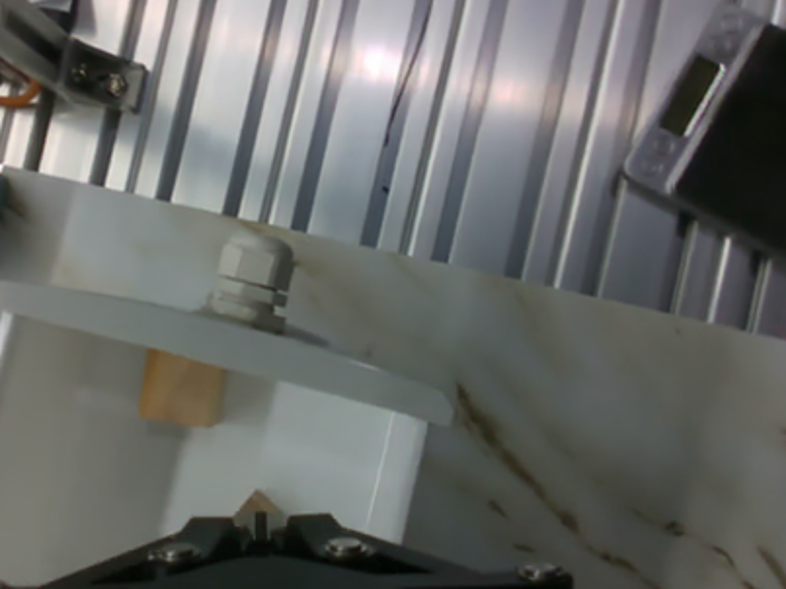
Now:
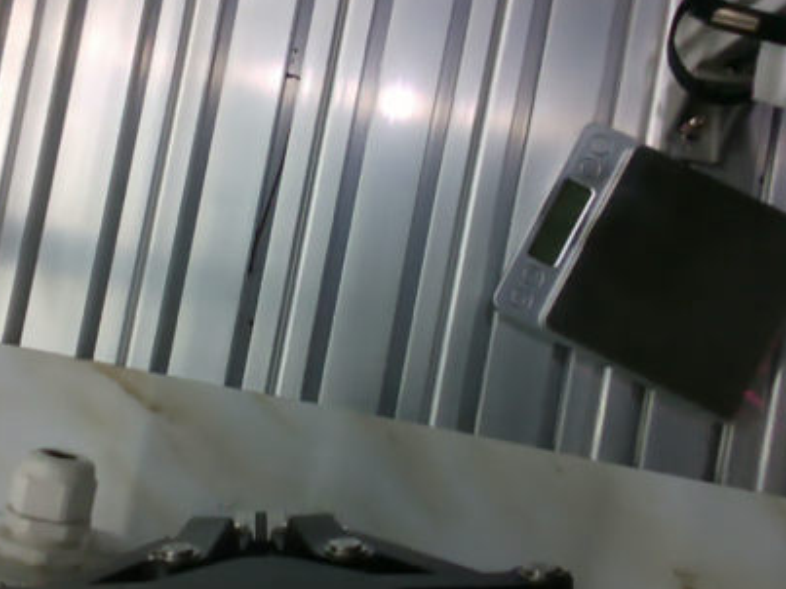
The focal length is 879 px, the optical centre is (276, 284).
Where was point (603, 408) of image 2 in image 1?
[721, 278]
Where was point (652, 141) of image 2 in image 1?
[778, 22]
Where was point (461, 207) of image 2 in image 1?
[593, 84]
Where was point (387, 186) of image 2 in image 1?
[522, 62]
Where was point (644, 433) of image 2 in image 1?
[758, 303]
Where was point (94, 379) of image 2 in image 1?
[239, 234]
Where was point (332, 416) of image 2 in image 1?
[463, 275]
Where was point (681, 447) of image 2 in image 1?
out of view
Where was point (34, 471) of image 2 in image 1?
[245, 243]
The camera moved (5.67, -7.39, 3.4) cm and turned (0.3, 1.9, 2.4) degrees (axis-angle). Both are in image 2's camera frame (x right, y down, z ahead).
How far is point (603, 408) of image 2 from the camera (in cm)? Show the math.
In image 1: (721, 278)
Lens distortion: small
With the camera's turn undone = (721, 278) rotated by (-0.3, -1.9, -2.4) degrees = (684, 265)
Parallax in y = 265 - 408 = -143 px
Pixels from centre = 265 - 284 = -19 px
Depth = (focal length · move down - pixels from centre · move ahead) / parallax = (879 · (-7.39) - (-19) · 3.4) / (-143) = (-6495.81 - (-64.6)) / (-143) = -6431.21 / (-143) = 45.0 cm
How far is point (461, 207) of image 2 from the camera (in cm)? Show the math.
In image 1: (593, 84)
Lens distortion: small
With the camera's turn undone = (593, 84) rotated by (-0.3, -1.9, -2.4) degrees = (552, 79)
Parallax in y = 79 - 207 = -128 px
Pixels from centre = 79 - 284 = -205 px
Depth = (focal length · move down - pixels from centre · move ahead) / parallax = (879 · (-7.39) - (-205) · 3.4) / (-128) = (-6495.81 - (-697)) / (-128) = -5798.81 / (-128) = 45.3 cm
